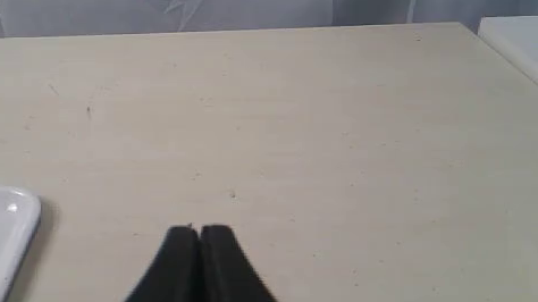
How far must I translate sideways so my jaws align with the white tray @ column 26, row 212?
Answer: 0.121 meters to the left
fingertips to the white tray @ column 26, row 212, forward component along the gripper's axis only?
Answer: 0.249 meters
